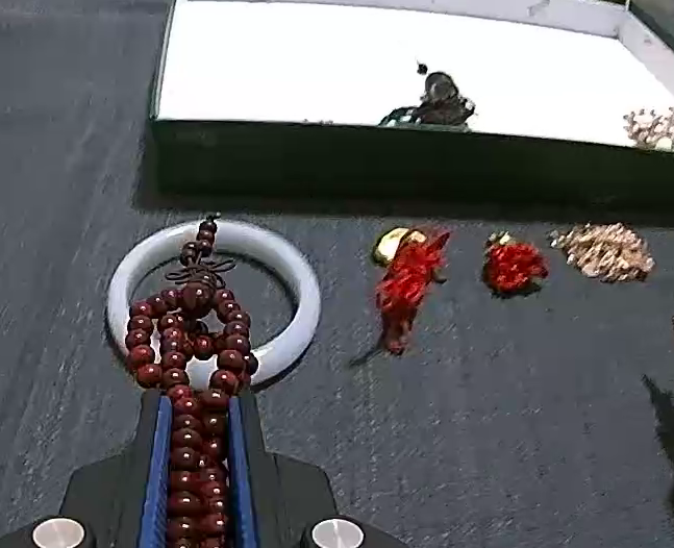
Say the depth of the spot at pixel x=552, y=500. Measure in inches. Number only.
7
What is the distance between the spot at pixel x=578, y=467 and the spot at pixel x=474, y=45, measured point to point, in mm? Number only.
286
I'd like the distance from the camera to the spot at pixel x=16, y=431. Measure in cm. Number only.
16
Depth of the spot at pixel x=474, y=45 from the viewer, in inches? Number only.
15
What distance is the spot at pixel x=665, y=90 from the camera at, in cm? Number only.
39
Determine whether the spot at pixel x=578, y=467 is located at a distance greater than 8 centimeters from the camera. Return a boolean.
True
